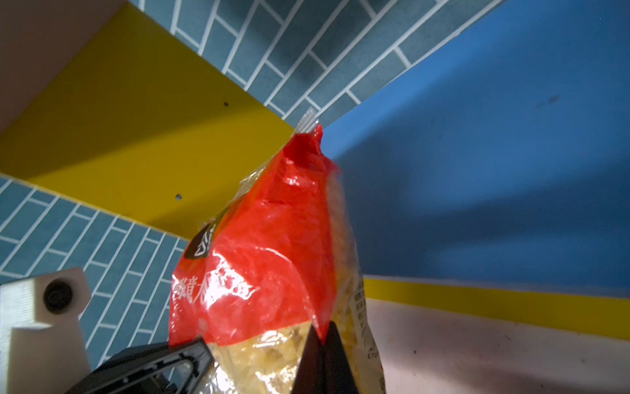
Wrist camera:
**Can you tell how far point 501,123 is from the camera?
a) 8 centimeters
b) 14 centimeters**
b

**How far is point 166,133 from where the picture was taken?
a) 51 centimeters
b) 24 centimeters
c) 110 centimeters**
b

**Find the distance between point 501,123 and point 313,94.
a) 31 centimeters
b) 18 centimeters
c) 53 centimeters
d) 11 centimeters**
a

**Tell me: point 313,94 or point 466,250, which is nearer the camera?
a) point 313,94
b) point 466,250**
b

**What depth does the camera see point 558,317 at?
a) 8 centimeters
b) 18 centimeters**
b

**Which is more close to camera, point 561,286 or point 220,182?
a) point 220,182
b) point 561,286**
b

